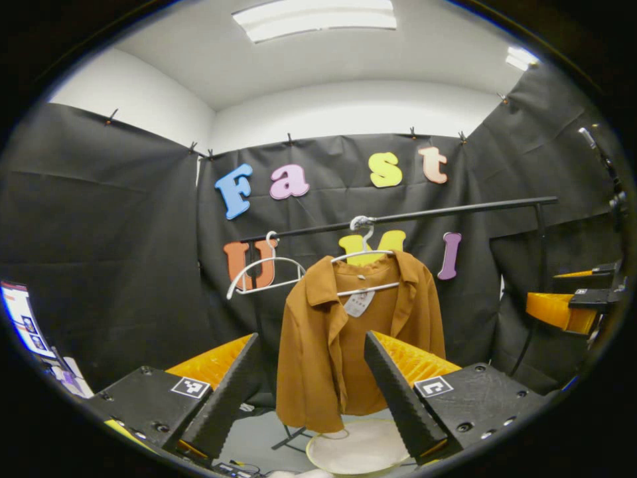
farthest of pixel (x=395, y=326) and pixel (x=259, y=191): Pixel (x=259, y=191)
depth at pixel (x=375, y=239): 101.4 cm
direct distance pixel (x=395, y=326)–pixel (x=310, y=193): 86.0 cm
